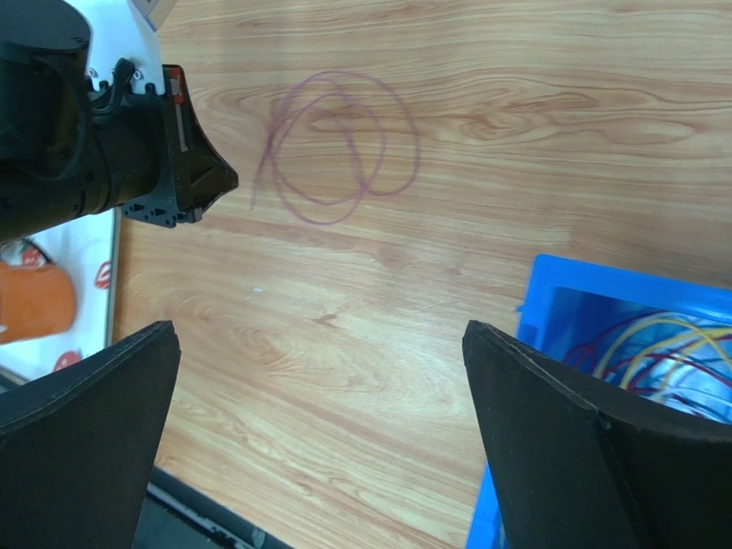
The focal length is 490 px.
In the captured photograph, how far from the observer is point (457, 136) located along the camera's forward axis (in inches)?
13.57

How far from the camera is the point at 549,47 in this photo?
1.038ft

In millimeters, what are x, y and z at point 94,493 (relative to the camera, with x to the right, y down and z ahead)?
(-53, 43, 91)

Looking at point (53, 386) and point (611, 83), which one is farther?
point (611, 83)

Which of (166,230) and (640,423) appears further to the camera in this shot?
(166,230)

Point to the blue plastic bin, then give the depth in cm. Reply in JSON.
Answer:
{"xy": [642, 280], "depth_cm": 20.0}

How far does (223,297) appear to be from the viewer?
44.9 centimetres

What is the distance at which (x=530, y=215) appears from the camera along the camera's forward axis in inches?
12.80

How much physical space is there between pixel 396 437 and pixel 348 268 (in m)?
0.133

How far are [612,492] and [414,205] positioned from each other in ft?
0.972

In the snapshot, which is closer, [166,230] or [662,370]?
[662,370]

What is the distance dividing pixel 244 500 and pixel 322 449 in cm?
10.8

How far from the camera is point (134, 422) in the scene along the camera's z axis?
0.110 m

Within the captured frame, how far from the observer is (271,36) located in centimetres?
41.5

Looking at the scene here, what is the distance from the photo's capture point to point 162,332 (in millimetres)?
129

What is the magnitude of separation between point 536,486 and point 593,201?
0.808 feet

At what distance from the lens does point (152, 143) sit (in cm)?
28.0

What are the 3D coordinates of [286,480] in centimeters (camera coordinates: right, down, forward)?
(-6.9, 17.8, 42.0)
